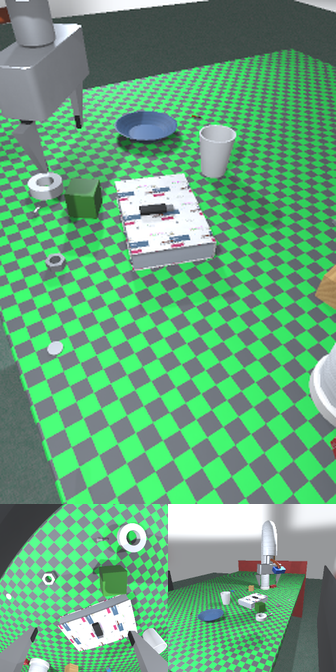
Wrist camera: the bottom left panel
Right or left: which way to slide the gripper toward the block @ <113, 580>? The block @ <113, 580>? right.
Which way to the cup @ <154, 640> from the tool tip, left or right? I'm going with right.
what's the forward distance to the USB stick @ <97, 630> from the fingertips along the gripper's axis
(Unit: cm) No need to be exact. The USB stick @ <97, 630> is 11 cm ahead.
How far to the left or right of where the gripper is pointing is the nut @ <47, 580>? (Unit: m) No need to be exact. Looks like 0.08 m to the left.
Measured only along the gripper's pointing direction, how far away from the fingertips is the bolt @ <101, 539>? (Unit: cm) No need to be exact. Approx. 14 cm.
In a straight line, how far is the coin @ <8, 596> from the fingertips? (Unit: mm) That's about 258 mm.
